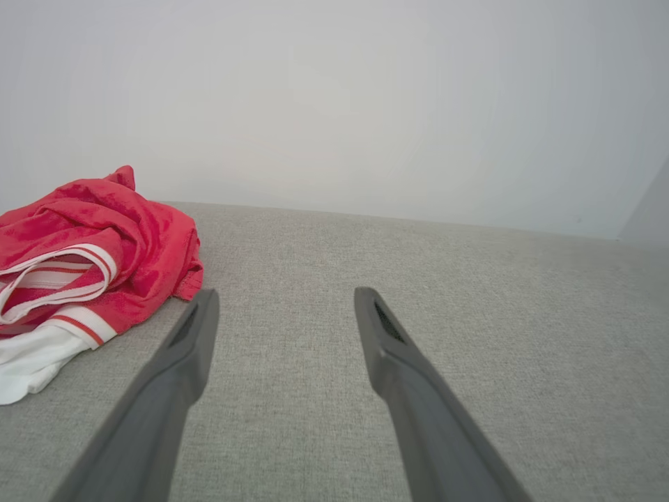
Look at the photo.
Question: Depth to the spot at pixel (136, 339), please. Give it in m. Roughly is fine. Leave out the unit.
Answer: 0.24

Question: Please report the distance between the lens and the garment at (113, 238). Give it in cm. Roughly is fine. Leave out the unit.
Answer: 23

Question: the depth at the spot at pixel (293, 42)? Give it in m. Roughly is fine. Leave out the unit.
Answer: 0.49

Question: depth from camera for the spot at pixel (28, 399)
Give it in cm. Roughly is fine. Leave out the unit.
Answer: 19

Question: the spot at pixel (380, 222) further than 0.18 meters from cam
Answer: yes

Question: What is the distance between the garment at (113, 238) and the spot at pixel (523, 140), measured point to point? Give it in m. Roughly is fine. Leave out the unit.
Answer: 0.65

